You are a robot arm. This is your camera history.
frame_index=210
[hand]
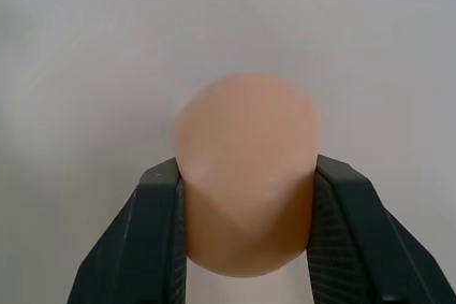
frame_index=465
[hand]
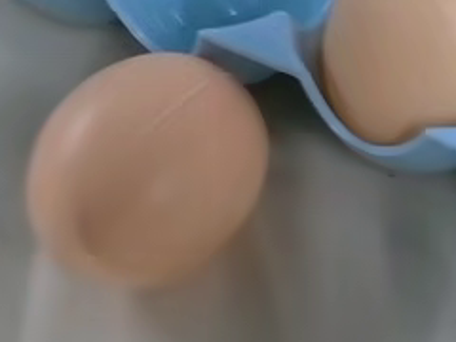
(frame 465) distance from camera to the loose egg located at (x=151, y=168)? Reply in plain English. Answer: Somewhere near 13.7 centimeters.
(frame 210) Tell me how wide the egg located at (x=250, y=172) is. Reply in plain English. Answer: Best guess: 2.5 centimeters.
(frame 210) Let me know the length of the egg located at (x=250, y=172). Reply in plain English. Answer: I'd put the egg located at (x=250, y=172) at 4.3 centimeters.
